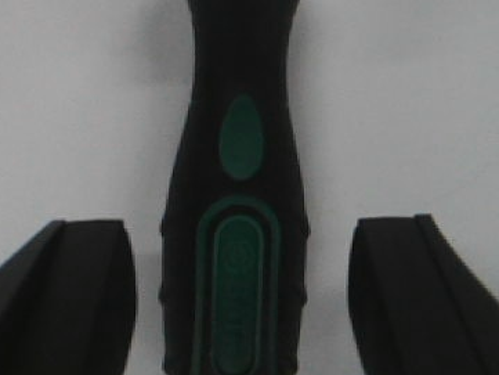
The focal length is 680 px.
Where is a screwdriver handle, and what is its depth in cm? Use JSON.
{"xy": [235, 224], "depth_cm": 14.3}
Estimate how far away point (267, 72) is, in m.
0.149
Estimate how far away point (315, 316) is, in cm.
18.6
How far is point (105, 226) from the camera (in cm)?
10.8
